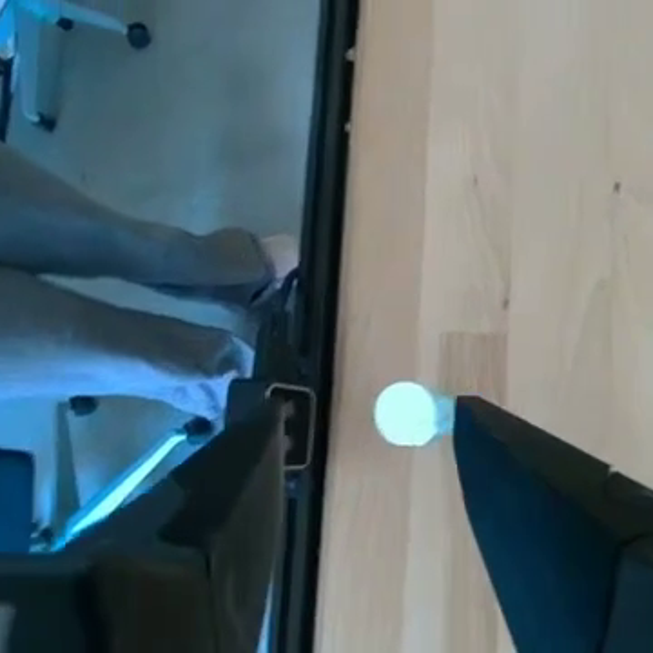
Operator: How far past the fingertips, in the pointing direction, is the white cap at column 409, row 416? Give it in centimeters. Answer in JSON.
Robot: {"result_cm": 12.5}
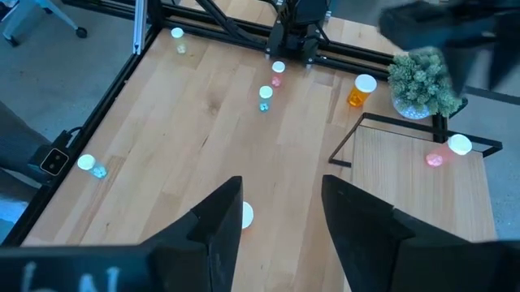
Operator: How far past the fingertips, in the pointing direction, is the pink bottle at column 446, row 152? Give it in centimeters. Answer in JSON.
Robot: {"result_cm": 23.9}
